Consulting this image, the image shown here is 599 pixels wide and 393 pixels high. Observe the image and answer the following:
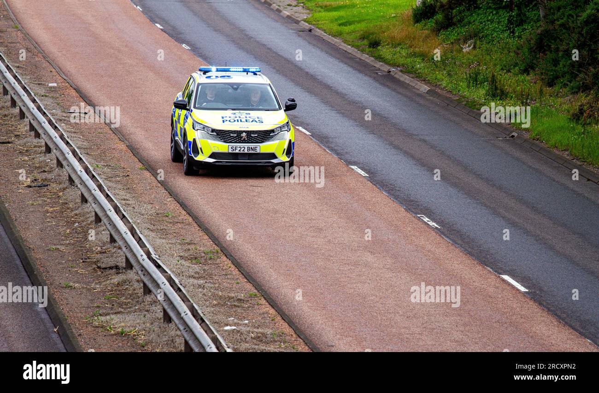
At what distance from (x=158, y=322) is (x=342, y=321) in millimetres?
2313

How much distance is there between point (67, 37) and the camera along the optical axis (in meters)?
32.9

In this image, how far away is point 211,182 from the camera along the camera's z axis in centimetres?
1761

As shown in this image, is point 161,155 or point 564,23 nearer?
point 161,155

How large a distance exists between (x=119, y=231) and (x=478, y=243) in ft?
20.3

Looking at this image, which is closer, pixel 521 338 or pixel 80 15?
pixel 521 338

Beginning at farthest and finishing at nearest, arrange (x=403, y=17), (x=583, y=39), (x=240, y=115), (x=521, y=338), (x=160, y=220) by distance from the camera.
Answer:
(x=403, y=17), (x=583, y=39), (x=240, y=115), (x=160, y=220), (x=521, y=338)

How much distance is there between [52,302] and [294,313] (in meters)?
3.07

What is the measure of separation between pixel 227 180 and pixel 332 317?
286 inches

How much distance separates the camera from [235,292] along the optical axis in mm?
11781

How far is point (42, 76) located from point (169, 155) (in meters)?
9.05

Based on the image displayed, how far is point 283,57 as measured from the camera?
3209cm

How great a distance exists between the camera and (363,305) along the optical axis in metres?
11.6

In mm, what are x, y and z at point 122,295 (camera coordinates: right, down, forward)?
(-2320, 1297, 11289)

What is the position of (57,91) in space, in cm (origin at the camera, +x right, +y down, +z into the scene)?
(-693, -300, 2469)

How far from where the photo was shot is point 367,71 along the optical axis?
101 feet

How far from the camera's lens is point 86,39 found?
3266cm

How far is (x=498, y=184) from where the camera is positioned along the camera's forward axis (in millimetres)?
18766

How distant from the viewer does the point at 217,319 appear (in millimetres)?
10719

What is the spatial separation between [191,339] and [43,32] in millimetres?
26978

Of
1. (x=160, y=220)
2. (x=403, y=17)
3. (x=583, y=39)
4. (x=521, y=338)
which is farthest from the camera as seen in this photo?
(x=403, y=17)

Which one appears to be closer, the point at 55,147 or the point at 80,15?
the point at 55,147

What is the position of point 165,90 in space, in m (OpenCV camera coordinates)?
(-4.03, -3.17, 25.89)
